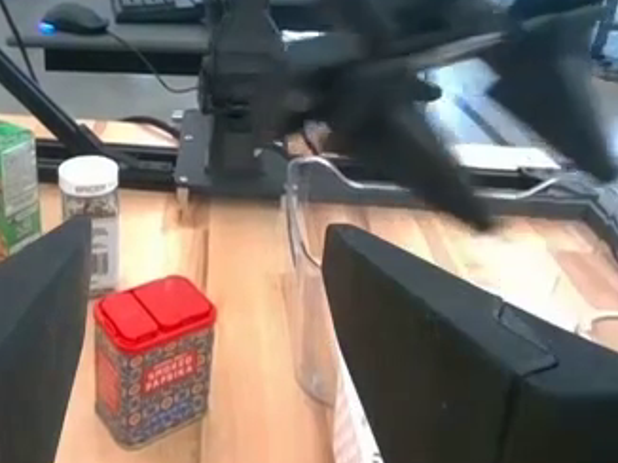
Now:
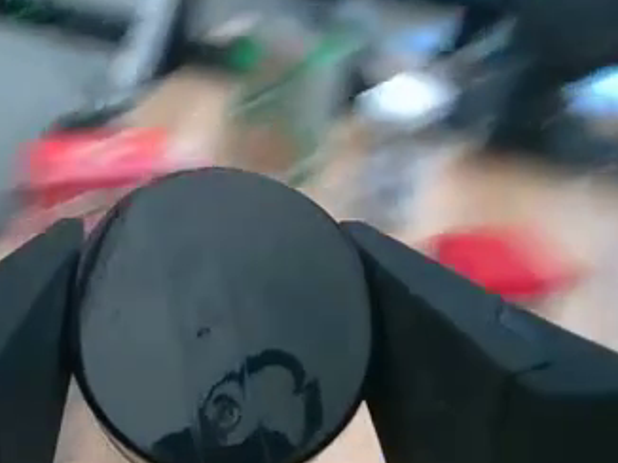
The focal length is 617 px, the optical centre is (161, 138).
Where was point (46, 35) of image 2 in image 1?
out of view
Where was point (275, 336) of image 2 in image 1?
moved
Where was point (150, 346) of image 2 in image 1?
out of view
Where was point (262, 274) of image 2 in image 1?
moved
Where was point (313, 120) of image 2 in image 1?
[18, 208]
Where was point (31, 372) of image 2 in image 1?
on the gripper
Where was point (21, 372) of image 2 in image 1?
on the gripper
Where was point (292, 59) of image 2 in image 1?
out of view
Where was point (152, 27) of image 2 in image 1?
out of view
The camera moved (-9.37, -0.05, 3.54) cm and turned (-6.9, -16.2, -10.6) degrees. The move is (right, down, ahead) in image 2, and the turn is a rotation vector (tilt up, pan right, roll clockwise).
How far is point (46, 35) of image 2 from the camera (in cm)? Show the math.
Same point in image 1: out of view, so can't triangulate
Depth by eye ≈ 74.6 cm
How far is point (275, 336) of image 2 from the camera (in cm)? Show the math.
Same point in image 1: it moved, so can't triangulate
Depth by eye ≈ 8.0 cm
